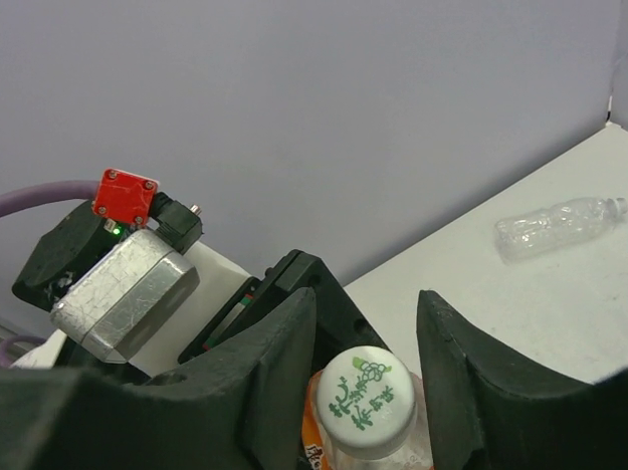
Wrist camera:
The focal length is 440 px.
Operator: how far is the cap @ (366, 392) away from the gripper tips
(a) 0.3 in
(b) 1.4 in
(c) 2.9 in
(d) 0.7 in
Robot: b
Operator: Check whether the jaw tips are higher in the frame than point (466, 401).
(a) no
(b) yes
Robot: b
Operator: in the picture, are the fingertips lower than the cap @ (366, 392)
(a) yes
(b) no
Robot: b
